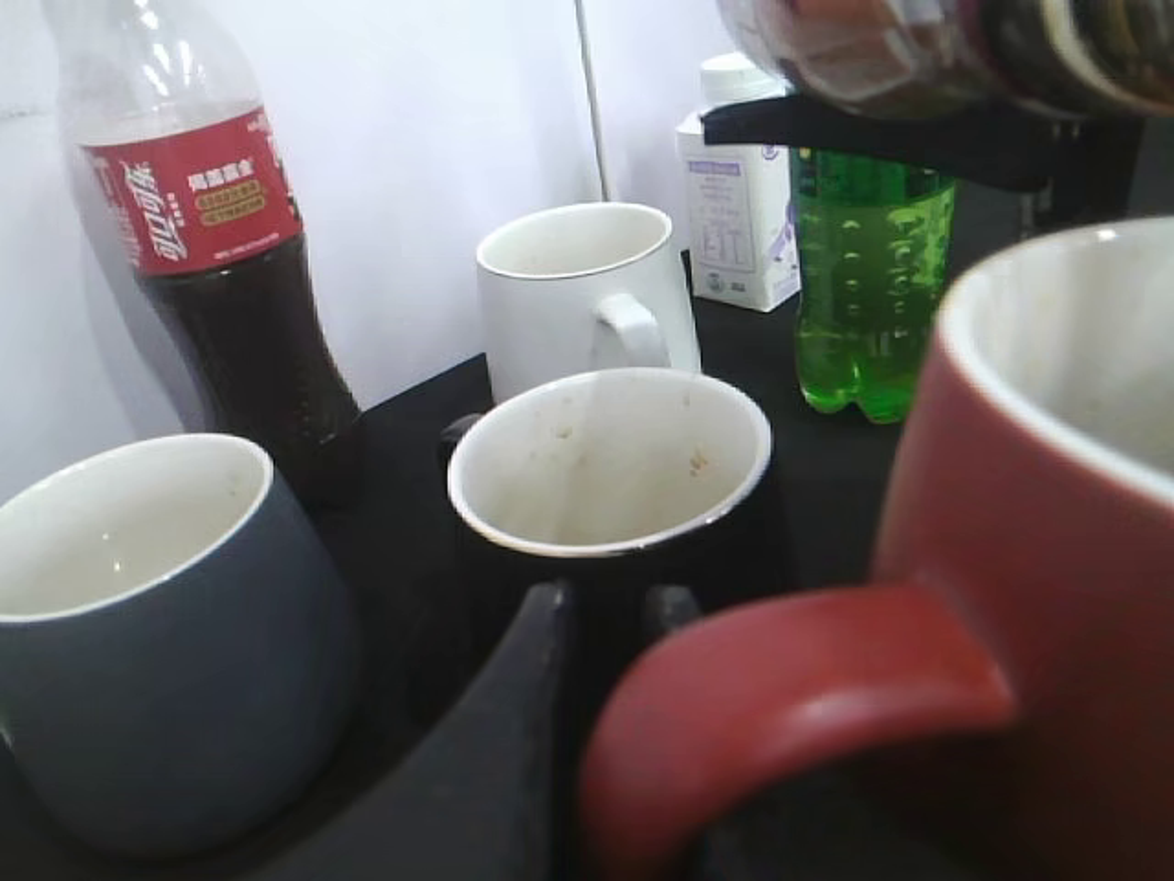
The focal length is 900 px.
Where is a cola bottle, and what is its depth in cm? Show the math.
Pixel: (230, 276)
Opposite edges: (133, 268), (300, 213)
Apparent size = sqrt((300 - 133)^2 + (268 - 213)^2) = 176 px
Physical size ≈ 5.8 cm
Distance from the camera = focal length * physical size / apparent size = 900 * 5.8 / 176 = 29.7 cm
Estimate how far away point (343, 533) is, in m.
0.344
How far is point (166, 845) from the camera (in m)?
0.223
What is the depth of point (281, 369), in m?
0.336
